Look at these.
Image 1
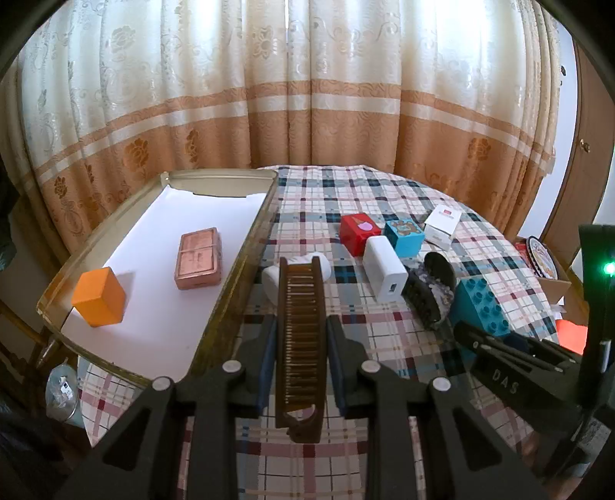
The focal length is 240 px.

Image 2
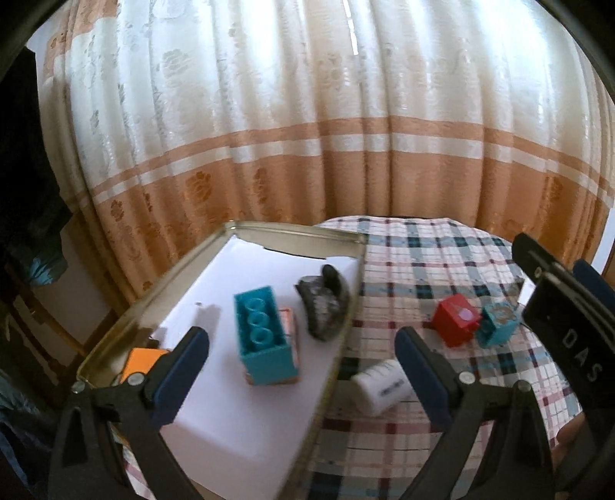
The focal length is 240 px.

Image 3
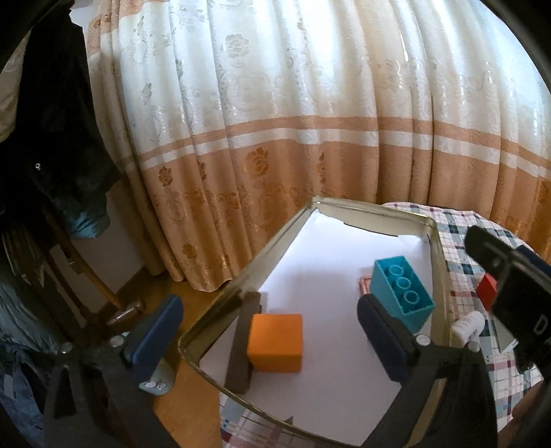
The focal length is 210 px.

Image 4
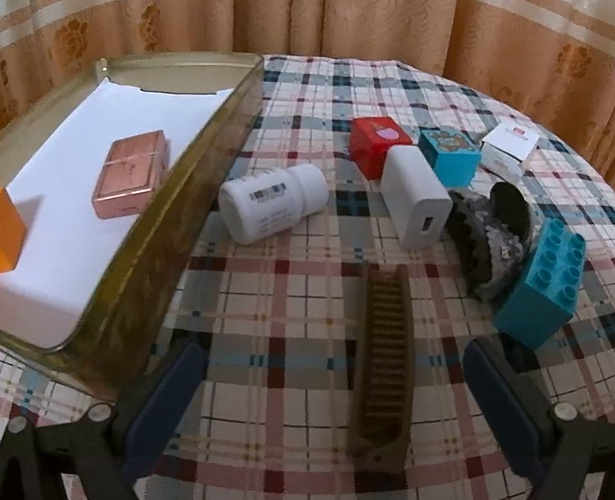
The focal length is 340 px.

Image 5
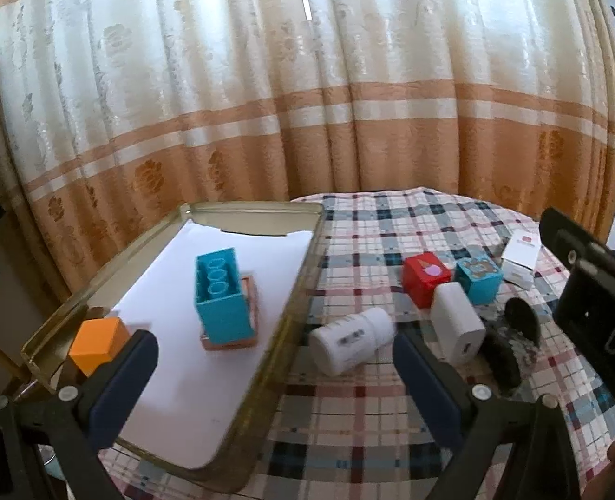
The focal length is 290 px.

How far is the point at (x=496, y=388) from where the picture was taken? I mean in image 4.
The depth is 7.6 centimetres.

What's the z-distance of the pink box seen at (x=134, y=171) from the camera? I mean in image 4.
Roughly 18.4 centimetres from the viewpoint.

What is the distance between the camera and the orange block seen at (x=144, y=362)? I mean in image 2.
I'd say 14.3 centimetres.

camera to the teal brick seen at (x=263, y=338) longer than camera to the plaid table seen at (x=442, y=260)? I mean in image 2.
no

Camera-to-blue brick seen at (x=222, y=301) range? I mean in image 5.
It's about 16.7 centimetres away.

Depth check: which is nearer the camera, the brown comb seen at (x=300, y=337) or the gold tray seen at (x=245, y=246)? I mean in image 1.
The brown comb, it seems.

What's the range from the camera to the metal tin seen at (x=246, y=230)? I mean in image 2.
About 32.5 centimetres from the camera.

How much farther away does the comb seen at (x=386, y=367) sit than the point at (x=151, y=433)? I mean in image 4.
5.9 centimetres farther.

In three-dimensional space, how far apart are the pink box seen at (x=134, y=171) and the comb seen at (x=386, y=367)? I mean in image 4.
Just about 17.8 centimetres.

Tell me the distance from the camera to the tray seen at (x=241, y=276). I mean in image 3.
I'd estimate 19.4 centimetres.

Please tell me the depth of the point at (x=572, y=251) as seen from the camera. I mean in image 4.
That's 13.7 centimetres.

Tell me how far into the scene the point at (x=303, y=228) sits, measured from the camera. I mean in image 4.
19.8 centimetres from the camera.

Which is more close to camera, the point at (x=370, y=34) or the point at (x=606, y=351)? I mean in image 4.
the point at (x=606, y=351)

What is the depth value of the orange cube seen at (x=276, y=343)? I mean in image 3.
Approximately 13.7 centimetres.

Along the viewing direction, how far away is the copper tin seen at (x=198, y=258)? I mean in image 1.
The depth is 20.8 centimetres.

